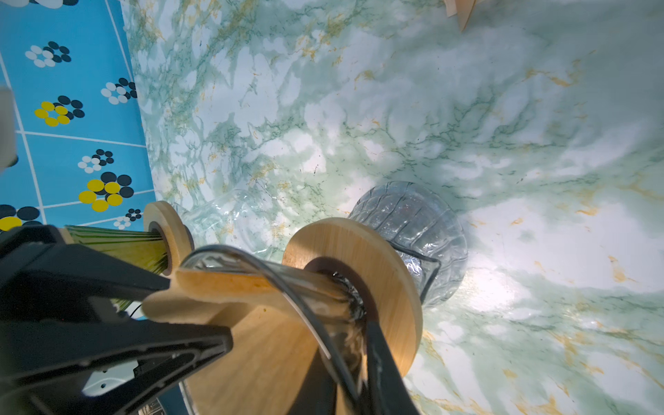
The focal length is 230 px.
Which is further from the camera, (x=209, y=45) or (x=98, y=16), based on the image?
(x=98, y=16)

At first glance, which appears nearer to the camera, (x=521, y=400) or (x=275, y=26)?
(x=521, y=400)

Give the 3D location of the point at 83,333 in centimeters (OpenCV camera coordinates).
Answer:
(-9.9, 4.5, 8.5)

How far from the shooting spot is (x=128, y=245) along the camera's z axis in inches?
8.88

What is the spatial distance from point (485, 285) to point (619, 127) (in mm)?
130

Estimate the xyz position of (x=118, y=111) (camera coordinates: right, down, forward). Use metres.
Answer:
(-0.586, -0.213, 0.579)

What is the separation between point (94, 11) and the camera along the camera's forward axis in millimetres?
530

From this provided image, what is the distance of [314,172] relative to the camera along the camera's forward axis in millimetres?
276

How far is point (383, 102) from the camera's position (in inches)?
8.43

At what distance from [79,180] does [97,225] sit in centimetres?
10.7

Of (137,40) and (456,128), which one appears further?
(137,40)

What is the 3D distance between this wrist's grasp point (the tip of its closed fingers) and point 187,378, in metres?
0.087

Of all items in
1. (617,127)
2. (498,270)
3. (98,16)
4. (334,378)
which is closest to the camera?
(334,378)

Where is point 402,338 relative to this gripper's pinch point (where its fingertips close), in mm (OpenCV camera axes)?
(26, 13, 21)

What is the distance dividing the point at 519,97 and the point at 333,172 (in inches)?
6.76

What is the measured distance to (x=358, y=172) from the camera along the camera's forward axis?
0.242 metres

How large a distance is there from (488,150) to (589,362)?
15.9cm

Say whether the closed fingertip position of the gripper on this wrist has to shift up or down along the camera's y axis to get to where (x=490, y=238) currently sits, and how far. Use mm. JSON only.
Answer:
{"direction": "up", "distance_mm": 23}

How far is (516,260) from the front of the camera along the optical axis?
17.8 cm

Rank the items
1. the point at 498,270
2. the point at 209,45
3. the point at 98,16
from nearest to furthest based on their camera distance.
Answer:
the point at 498,270
the point at 209,45
the point at 98,16

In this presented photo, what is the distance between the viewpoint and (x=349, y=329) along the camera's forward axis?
0.300 feet

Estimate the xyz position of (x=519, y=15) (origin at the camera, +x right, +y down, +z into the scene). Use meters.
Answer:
(0.110, -0.115, 0.152)

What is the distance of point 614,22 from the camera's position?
131 millimetres

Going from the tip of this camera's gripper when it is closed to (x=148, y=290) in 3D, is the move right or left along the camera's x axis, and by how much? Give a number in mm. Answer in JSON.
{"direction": "left", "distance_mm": 95}

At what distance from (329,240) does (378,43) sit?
0.174 meters

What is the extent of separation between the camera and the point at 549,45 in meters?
0.147

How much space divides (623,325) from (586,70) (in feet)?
0.511
